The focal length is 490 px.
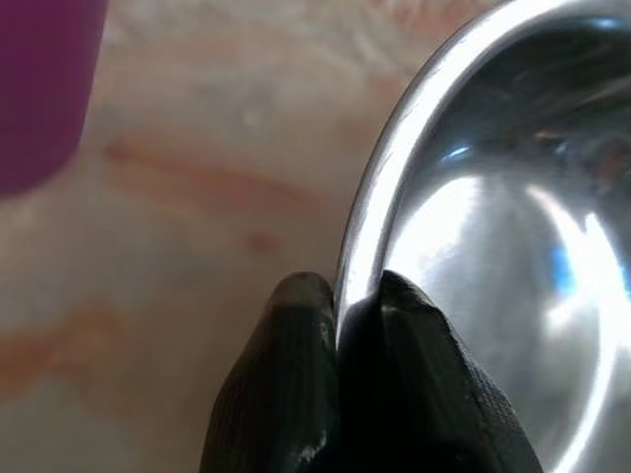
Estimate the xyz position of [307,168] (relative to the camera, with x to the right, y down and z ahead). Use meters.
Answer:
(-0.003, -0.026, 0.190)

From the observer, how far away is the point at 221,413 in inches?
2.47

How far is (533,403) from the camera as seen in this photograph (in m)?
0.157

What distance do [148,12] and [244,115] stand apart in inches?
2.42

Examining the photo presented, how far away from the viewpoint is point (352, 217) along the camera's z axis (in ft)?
0.264

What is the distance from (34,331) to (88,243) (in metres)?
0.029

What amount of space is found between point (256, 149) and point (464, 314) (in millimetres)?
97

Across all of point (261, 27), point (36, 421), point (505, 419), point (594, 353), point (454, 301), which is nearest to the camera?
point (505, 419)

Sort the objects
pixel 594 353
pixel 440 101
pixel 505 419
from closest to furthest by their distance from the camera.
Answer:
pixel 505 419 < pixel 440 101 < pixel 594 353

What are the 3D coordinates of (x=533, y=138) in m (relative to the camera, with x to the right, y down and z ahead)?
(0.067, -0.030, 0.150)

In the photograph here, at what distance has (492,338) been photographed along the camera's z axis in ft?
0.486

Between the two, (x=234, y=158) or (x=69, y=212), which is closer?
(x=69, y=212)

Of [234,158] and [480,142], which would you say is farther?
[234,158]

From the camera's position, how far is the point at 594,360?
0.170 metres

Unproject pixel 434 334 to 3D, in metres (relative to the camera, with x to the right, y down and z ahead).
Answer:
(0.017, 0.014, 0.069)

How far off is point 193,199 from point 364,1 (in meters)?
0.180

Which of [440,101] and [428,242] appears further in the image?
[428,242]

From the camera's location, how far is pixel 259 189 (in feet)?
0.577

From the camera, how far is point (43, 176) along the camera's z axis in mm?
141

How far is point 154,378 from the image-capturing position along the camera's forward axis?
0.420 feet

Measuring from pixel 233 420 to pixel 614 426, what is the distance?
6.34 inches

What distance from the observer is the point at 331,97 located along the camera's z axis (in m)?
0.221

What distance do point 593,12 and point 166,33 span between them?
0.511 feet
